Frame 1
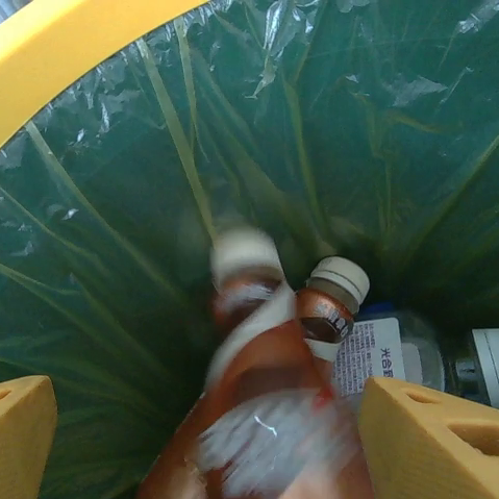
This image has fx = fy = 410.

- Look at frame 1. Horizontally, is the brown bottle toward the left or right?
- right
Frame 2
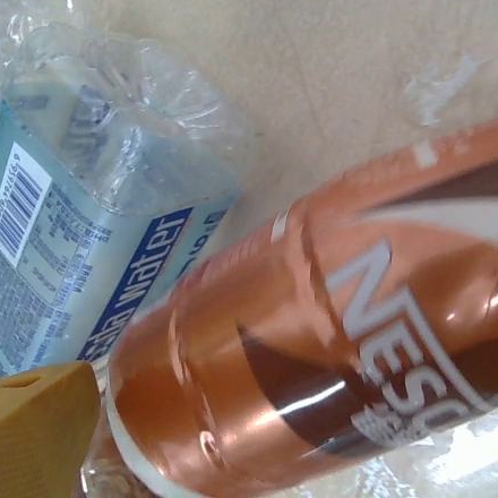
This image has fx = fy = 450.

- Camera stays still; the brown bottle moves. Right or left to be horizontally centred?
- left
